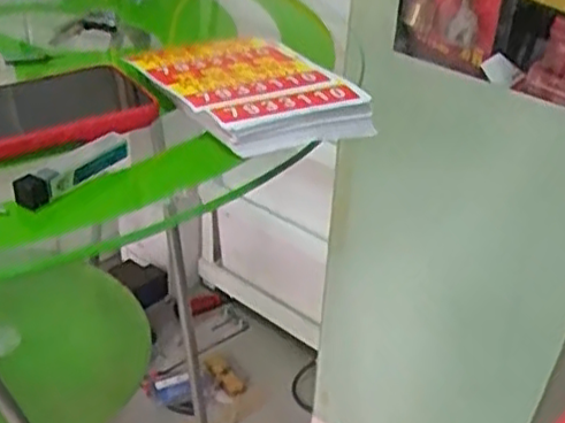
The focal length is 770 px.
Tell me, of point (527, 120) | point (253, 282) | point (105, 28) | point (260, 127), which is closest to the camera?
point (260, 127)

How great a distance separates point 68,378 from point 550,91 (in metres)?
0.53

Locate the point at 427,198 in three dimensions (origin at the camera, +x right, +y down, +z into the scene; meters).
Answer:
(0.141, -0.013, 0.746)

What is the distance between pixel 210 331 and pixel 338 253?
1.507 feet

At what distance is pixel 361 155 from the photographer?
757 millimetres

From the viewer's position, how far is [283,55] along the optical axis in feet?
1.63

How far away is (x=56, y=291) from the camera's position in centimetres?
71.0

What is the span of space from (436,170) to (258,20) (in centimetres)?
45.7

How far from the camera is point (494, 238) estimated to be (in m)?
0.74

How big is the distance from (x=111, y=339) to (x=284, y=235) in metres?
0.43

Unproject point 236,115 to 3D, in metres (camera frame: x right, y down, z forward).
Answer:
(-0.025, -0.053, 0.421)

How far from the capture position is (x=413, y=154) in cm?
73.1

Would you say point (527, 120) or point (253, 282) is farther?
point (253, 282)

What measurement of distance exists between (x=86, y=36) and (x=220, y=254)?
29.81 inches

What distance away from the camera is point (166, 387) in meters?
1.13

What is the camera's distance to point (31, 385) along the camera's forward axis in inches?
29.66

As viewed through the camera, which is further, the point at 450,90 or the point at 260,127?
the point at 450,90

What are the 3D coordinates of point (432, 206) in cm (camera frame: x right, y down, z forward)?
(14.5, -0.5, 74.8)

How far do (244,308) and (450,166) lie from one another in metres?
0.69

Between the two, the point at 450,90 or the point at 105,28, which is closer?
the point at 105,28

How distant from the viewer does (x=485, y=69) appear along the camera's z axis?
648 mm

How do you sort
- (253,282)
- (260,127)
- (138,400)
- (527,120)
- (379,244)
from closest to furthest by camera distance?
(260,127), (527,120), (379,244), (138,400), (253,282)

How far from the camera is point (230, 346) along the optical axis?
125.0 centimetres
